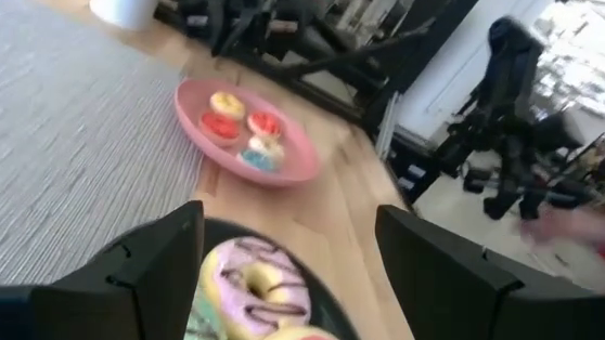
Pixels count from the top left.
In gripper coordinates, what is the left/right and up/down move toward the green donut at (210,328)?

left: 34 millimeters and down: 74 millimeters

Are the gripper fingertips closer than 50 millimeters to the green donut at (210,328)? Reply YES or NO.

NO

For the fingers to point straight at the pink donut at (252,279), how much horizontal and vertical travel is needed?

left: 17 millimeters and down: 80 millimeters

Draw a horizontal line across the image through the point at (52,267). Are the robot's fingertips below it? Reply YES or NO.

NO

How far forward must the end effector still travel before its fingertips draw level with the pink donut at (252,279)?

70 millimeters

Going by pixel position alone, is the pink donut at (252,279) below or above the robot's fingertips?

below

